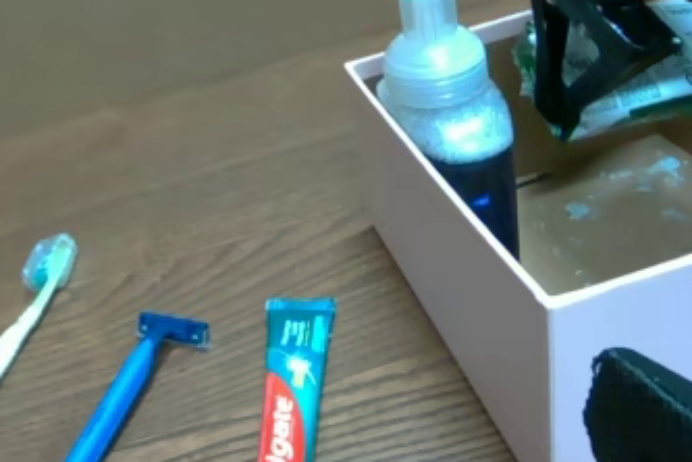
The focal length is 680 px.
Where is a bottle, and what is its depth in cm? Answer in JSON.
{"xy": [439, 96], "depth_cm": 27.1}
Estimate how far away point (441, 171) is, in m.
0.271
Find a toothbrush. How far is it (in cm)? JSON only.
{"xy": [46, 269], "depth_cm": 41.0}
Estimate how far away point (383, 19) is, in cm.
62.5
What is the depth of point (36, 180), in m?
0.533
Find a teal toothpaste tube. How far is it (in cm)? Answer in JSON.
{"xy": [300, 319], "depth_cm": 33.1}
